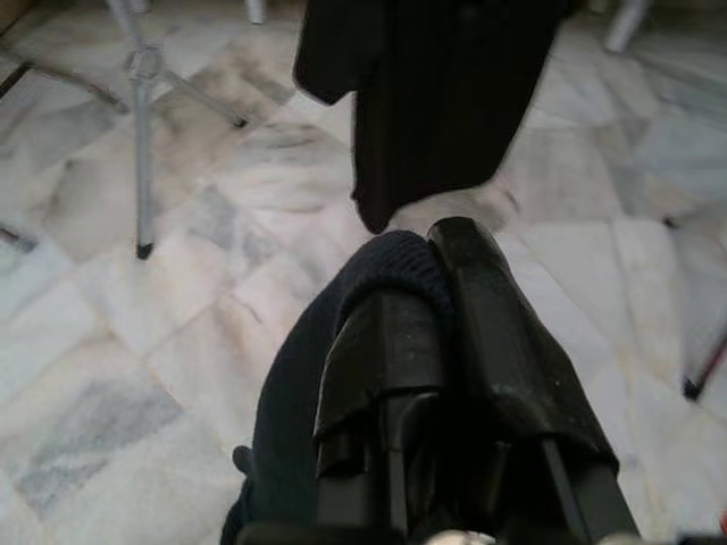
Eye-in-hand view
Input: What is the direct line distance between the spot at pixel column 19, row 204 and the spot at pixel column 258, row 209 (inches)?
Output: I'd say 21.0 inches.
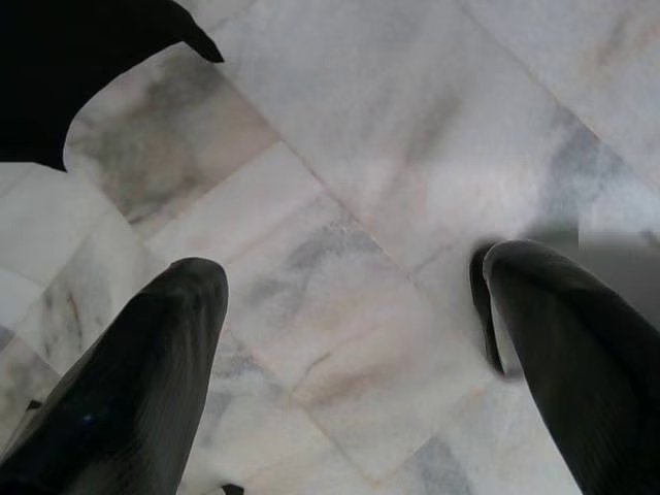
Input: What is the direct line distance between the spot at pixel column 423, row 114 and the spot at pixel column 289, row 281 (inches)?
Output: I'd say 12.8 inches.
